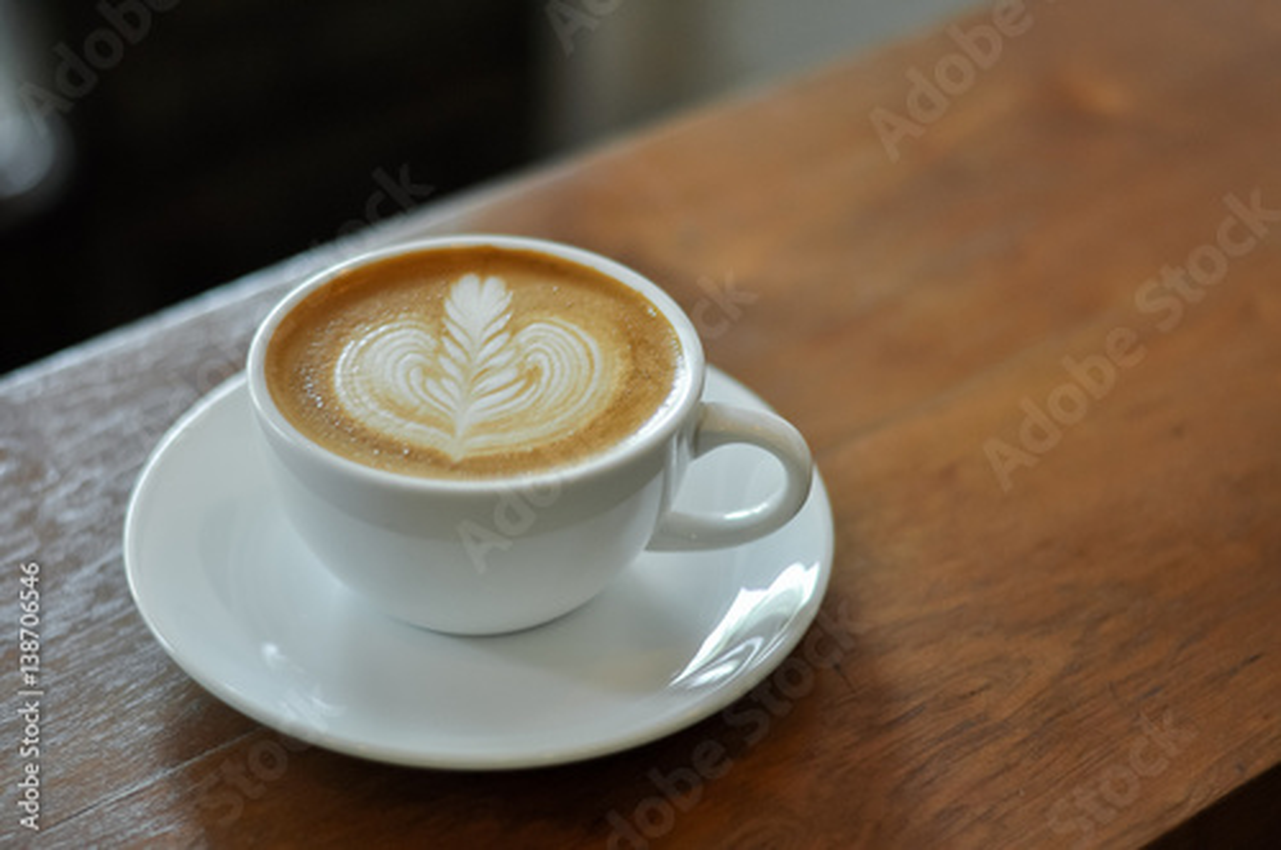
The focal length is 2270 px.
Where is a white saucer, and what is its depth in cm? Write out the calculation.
Location: (434, 677)
Opposite edges: (131, 590), (798, 641)
Span in pixels = √((798 − 131)² + (641 − 590)²) = 669 px
Actual span ≈ 14.7 cm
Depth = focal length × actual span ÷ span in pixels = 2270 × 14.7 ÷ 669 = 49.9 cm
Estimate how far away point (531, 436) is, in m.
0.489
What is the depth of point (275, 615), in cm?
50.5
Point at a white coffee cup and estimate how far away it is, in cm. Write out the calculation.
Location: (521, 513)
Opposite edges: (285, 513), (808, 472)
Span in pixels = √((808 − 285)² + (513 − 472)²) = 525 px
Actual span ≈ 11.2 cm
Depth = focal length × actual span ÷ span in pixels = 2270 × 11.2 ÷ 525 = 48.4 cm
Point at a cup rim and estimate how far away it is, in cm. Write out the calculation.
Location: (513, 480)
Opposite edges: (247, 372), (703, 367)
Span in pixels = √((703 − 247)² + (372 − 367)²) = 456 px
Actual span ≈ 9.8 cm
Depth = focal length × actual span ÷ span in pixels = 2270 × 9.8 ÷ 456 = 48.8 cm
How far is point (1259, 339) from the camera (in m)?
0.622
